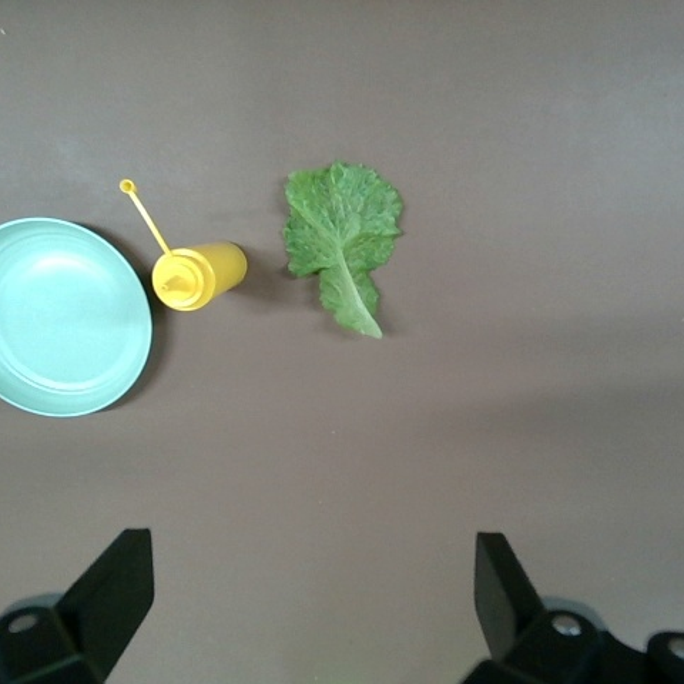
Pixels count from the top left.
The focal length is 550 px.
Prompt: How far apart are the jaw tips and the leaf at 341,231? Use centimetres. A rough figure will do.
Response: I'd put it at 40 centimetres.

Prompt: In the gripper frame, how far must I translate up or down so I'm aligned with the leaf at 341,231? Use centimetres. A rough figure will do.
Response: You'd move 12 centimetres up.

